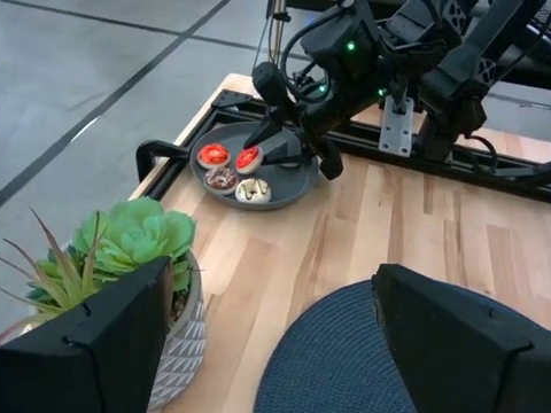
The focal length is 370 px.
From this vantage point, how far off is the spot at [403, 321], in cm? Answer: 9.5
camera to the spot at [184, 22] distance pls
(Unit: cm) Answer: 312.6
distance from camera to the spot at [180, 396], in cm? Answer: 34.5
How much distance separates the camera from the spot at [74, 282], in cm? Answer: 23.4
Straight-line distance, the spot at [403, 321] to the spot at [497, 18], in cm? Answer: 53.5
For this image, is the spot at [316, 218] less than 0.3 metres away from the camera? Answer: no
